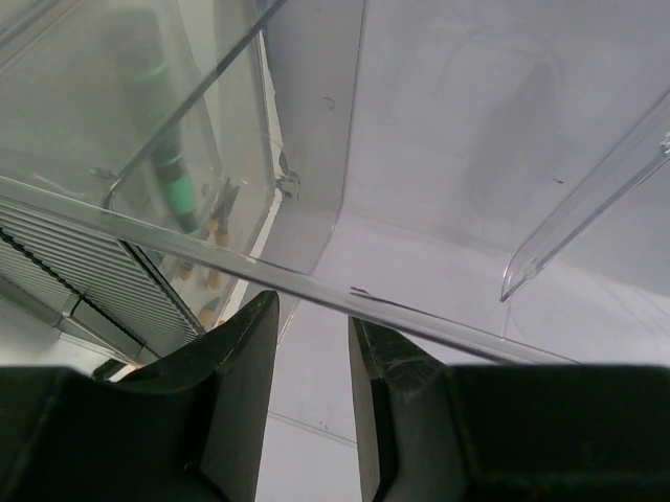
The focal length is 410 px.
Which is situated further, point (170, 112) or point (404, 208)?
point (404, 208)

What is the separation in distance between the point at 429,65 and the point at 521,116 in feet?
0.42

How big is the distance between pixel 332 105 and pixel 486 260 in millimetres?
448

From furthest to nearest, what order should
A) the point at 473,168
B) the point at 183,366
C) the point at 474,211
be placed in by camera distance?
the point at 474,211 → the point at 473,168 → the point at 183,366

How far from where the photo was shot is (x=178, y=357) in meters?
0.09

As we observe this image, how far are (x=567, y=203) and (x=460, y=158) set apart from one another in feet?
0.56

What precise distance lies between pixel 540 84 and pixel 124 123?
40.8 centimetres

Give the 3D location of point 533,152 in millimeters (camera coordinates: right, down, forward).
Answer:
(269, -134, 532)

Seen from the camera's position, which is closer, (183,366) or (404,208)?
(183,366)

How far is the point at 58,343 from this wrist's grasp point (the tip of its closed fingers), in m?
0.27

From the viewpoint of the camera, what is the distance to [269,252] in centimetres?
84.2

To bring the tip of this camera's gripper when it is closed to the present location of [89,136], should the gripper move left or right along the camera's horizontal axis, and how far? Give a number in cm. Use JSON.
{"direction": "left", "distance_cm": 16.2}

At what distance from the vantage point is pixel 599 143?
479mm

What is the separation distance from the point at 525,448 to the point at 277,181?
2.453 ft

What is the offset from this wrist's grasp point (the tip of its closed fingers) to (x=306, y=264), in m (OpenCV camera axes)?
(-0.037, 0.002, 0.685)

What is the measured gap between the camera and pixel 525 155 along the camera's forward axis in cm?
54.2

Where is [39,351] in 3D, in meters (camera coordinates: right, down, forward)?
(-0.210, 0.071, 0.296)

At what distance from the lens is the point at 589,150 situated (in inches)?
19.40

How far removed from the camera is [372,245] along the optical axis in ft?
2.75

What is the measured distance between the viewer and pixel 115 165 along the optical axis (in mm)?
317

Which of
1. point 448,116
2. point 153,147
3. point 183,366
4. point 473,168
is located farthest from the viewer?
point 473,168

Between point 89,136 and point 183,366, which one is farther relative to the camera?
point 89,136

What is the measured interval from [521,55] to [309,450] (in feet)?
2.25

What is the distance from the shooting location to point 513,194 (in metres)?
0.63

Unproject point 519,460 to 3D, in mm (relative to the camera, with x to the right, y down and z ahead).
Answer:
(18, 19, 37)

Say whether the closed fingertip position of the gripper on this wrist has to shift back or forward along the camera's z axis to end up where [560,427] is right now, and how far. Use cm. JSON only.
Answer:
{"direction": "back", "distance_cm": 11.7}

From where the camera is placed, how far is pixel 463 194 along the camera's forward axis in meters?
0.68
